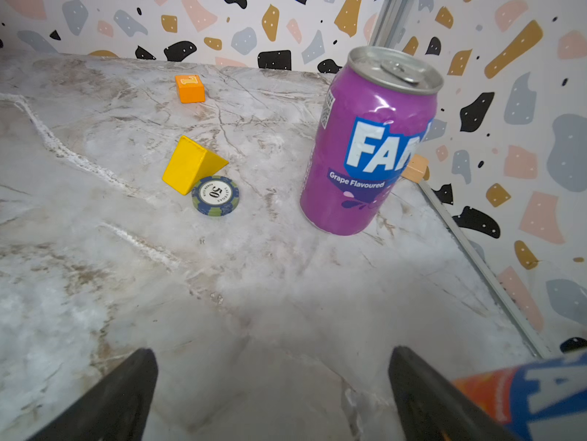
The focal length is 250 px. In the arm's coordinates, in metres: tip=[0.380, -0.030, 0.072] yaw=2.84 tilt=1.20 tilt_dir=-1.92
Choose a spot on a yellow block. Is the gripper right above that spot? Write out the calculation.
Yellow block: pixel (195, 162)
Spot straight below the gripper: (263, 390)
Gap right in the picture ≈ -0.066 m
Gap up in the picture ≈ 0.147 m
Picture right, in the arm's axes = (cos(yaw), sin(yaw)) = (cos(2.84), sin(2.84)) = (-0.955, 0.297)
Picture up, in the arm's axes = (-sin(yaw), cos(yaw)) = (-0.297, -0.955)
Move = gap right × picture right + gap up × picture up = -0.066 × (-0.955, 0.297) + 0.147 × (-0.297, -0.955) = (0.019, -0.160) m
Target = tip + move = (0.380, -0.030) + (0.019, -0.160) = (0.399, -0.190) m
Length of the move = √(0.019² + (-0.160)²) = 0.161 m
Lined up (within 0.02 m)? 0.161 ≥ 0.02, so no
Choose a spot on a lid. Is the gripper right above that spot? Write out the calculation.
Lid: pixel (388, 68)
Spot straight below the gripper: (263, 390)
Gap right in the picture ≈ 0.055 m
Gap up in the picture ≈ 0.123 m
Picture right, in the arm's axes = (cos(yaw), sin(yaw)) = (cos(2.84), sin(2.84)) = (-0.955, 0.297)
Picture up, in the arm's axes = (-sin(yaw), cos(yaw)) = (-0.297, -0.955)
Move = gap right × picture right + gap up × picture up = 0.055 × (-0.955, 0.297) + 0.123 × (-0.297, -0.955) = (-0.089, -0.101) m
Target = tip + move = (0.380, -0.030) + (-0.089, -0.101) = (0.291, -0.131) m
Length of the move = √((-0.089)² + (-0.101)²) = 0.135 m
Lined up (within 0.02 m)? 0.135 ≥ 0.02, so no
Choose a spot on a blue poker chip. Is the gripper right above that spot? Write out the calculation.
Blue poker chip: pixel (214, 192)
Spot straight below the gripper: (263, 390)
Gap right in the picture ≈ -0.048 m
Gap up in the picture ≈ 0.132 m
Picture right, in the arm's axes = (cos(yaw), sin(yaw)) = (cos(2.84), sin(2.84)) = (-0.955, 0.297)
Picture up, in the arm's axes = (-sin(yaw), cos(yaw)) = (-0.297, -0.955)
Move = gap right × picture right + gap up × picture up = -0.048 × (-0.955, 0.297) + 0.132 × (-0.297, -0.955) = (0.007, -0.140) m
Target = tip + move = (0.380, -0.030) + (0.007, -0.140) = (0.387, -0.170) m
Length of the move = √(0.007² + (-0.140)²) = 0.140 m
Lined up (within 0.02 m)? 0.140 ≥ 0.02, so no
